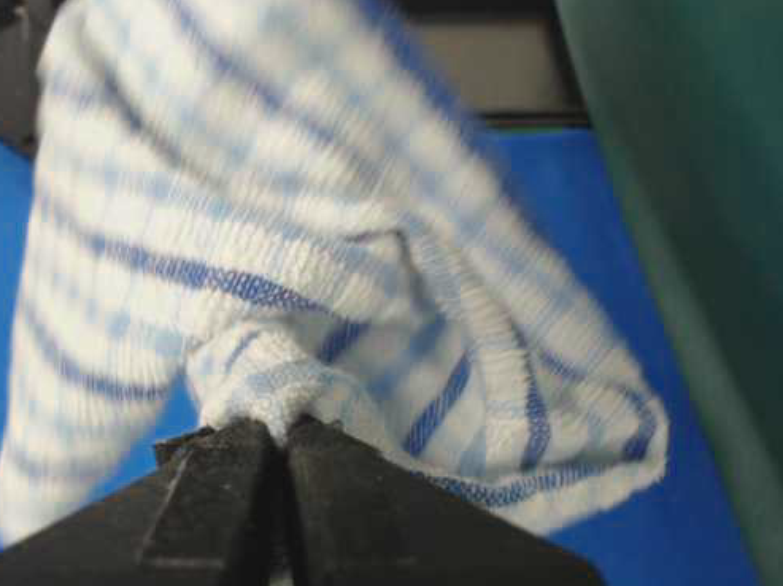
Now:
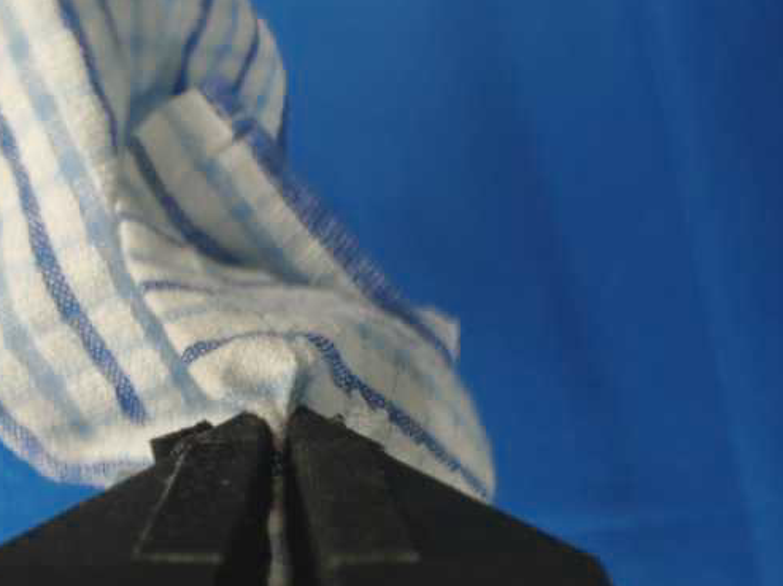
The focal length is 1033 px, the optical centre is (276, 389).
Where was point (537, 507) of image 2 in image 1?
out of view
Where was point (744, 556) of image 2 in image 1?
out of view
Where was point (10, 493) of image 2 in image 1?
out of view
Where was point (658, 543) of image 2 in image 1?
out of view
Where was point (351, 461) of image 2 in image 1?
on the gripper
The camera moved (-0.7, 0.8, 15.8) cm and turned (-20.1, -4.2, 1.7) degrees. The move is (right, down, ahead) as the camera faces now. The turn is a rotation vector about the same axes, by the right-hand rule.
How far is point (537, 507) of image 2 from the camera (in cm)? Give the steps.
Match in image 1: out of view, so can't triangulate
Estimated depth ≈ 34.2 cm
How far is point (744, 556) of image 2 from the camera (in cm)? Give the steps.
Match in image 1: out of view, so can't triangulate
Estimated depth ≈ 33.4 cm
